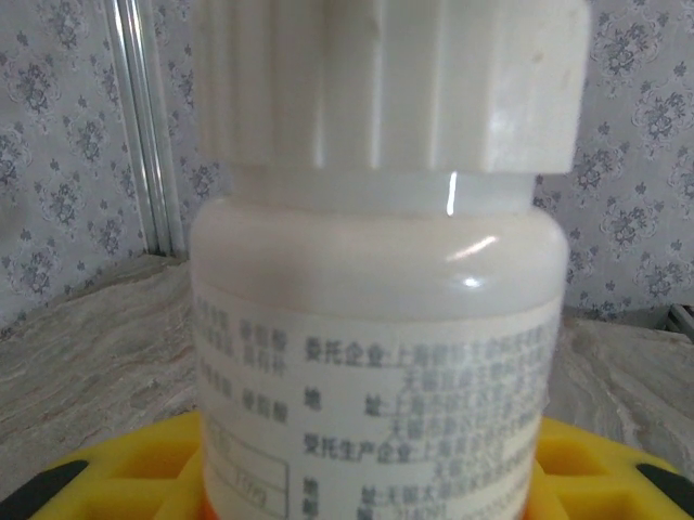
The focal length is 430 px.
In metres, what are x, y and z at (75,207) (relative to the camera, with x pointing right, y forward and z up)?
(-0.345, 0.525, 0.066)

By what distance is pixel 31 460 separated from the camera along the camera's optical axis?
0.983 ft

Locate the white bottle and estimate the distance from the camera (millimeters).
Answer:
(380, 272), 43 millimeters

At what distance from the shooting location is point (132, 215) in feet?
2.050

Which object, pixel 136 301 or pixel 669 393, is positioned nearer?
pixel 669 393

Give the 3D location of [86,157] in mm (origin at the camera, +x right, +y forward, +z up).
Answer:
(-335, 531, 130)

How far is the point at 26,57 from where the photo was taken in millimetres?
444

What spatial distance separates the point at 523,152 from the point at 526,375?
0.026 metres

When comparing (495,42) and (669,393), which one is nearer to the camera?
(495,42)

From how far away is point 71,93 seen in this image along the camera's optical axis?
49.9 centimetres

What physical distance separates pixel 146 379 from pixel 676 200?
0.605 metres

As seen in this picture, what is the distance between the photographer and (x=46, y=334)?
0.434 meters

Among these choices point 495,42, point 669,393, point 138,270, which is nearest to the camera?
point 495,42

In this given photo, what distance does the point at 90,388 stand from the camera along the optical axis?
36.7 cm

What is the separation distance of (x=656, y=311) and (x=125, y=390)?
0.627 metres

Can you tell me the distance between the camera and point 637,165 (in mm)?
492

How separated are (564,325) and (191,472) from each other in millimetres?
507

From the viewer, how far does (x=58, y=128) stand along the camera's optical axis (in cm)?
48.7
